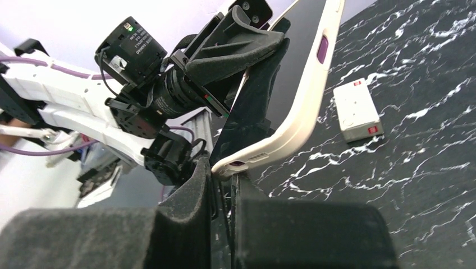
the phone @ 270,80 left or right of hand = Right
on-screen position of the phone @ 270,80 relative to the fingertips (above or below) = Above
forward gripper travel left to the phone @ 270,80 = 38 millimetres
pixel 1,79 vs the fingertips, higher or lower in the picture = Higher
